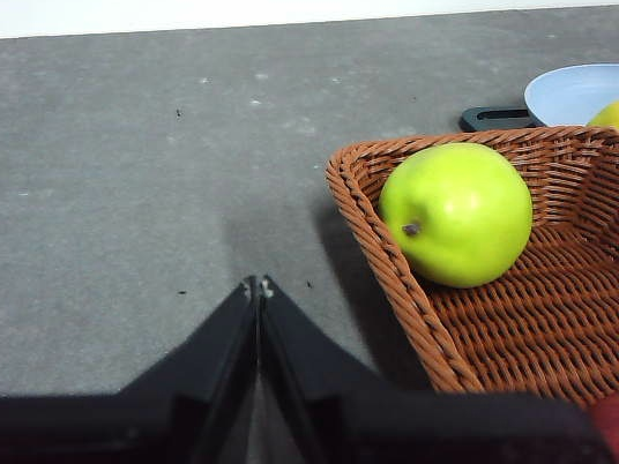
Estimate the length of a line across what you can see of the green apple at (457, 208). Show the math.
Actual size ≈ 7.1 cm
Endpoints: (415, 154), (505, 271)
Size in pixels = √((505 - 415)² + (271 - 154)²) = 148 px
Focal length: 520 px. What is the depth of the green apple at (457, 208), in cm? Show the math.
Distance from the camera = focal length × actual size / size in pixels = 520 × 7.1 / 148 = 24.9 cm
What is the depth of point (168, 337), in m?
0.272
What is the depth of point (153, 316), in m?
0.284
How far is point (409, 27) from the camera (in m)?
0.724
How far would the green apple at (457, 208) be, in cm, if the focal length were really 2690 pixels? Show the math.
Distance from the camera = focal length × actual size / size in pixels = 2690 × 7.1 / 148 = 129.0 cm
